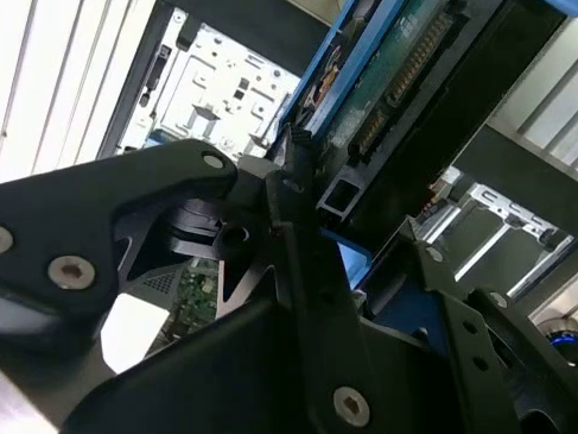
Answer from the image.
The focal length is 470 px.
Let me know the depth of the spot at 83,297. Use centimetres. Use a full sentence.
In this image, the depth of the spot at 83,297 is roughly 6.5cm.
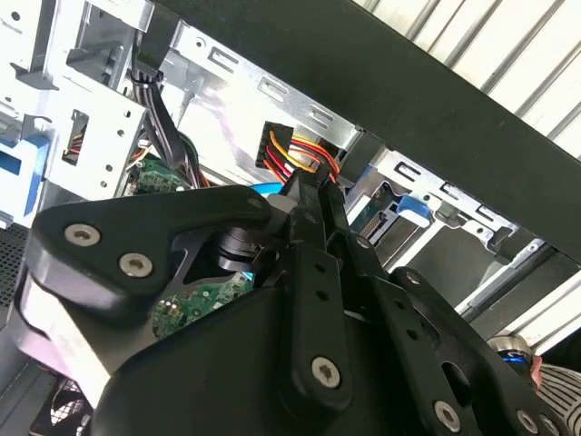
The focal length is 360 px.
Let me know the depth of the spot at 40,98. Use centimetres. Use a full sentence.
In this image, the depth of the spot at 40,98 is roughly 15.4cm.
